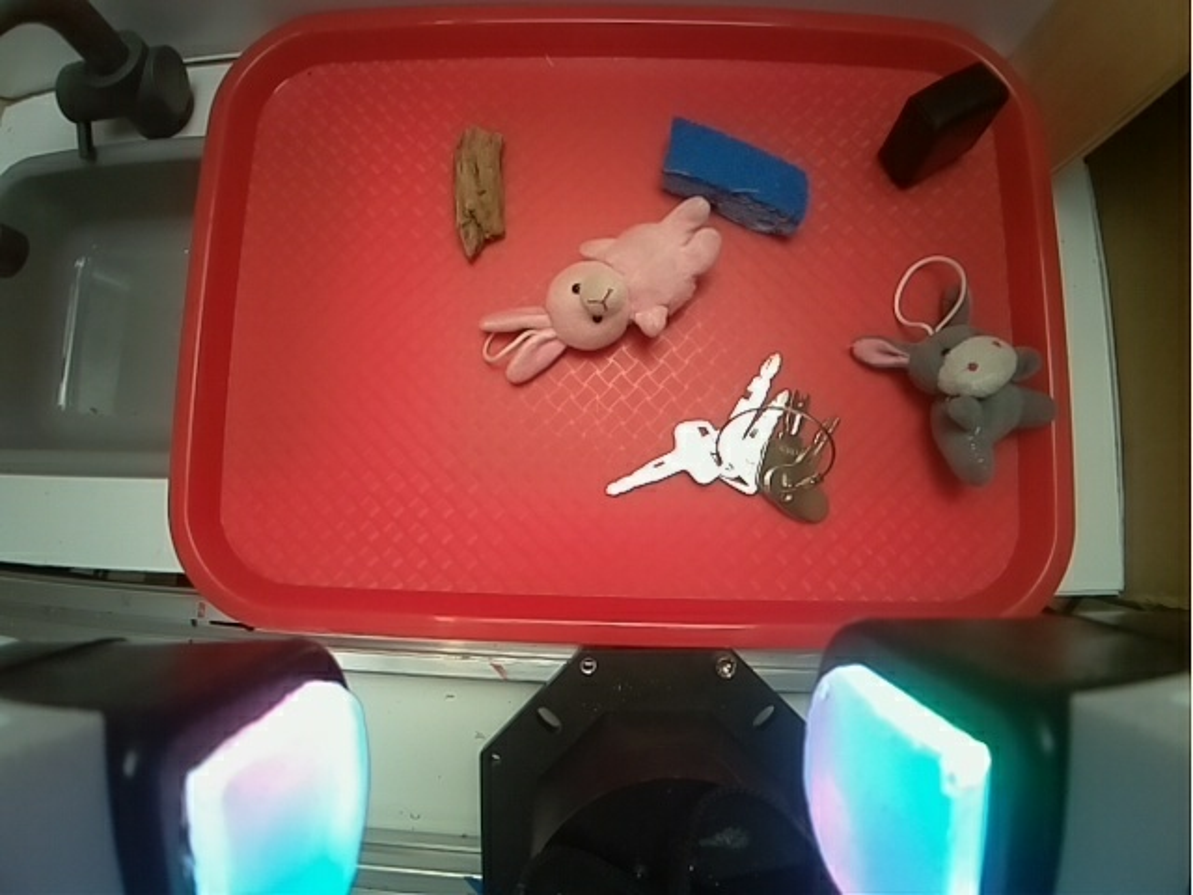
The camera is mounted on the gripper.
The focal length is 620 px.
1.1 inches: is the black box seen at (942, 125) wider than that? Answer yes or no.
yes
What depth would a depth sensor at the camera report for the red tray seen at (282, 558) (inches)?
11.1
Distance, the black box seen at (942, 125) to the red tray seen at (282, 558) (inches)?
13.7
